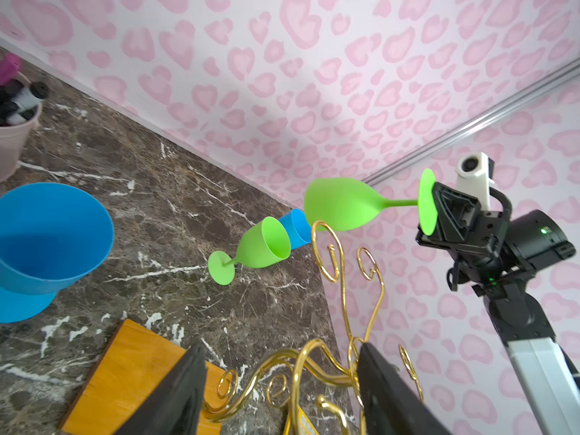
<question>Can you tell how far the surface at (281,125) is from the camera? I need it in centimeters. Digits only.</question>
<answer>66.2</answer>
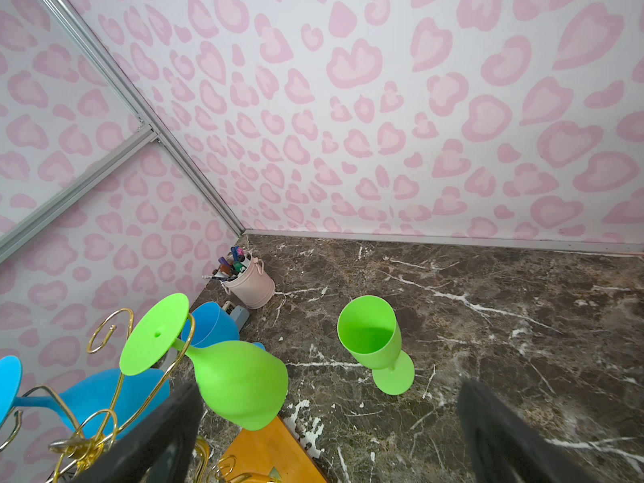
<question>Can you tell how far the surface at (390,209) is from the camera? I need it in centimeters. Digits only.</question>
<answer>64.4</answer>
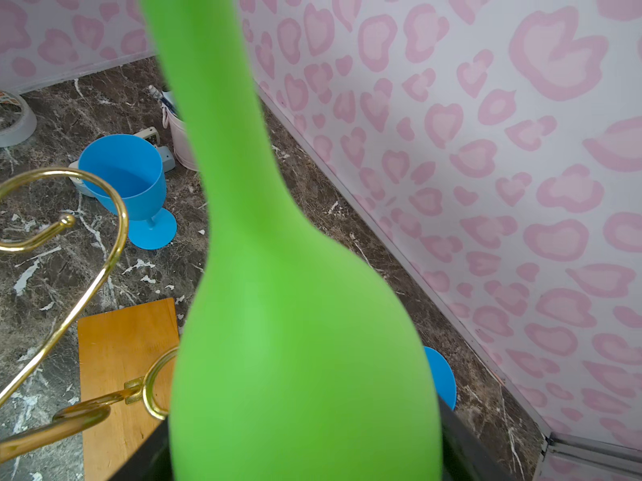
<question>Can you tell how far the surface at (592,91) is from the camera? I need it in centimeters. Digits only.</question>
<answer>31.6</answer>
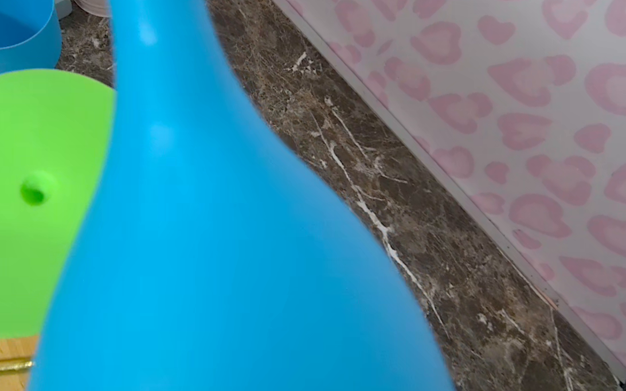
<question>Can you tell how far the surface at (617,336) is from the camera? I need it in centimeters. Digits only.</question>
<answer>67.2</answer>
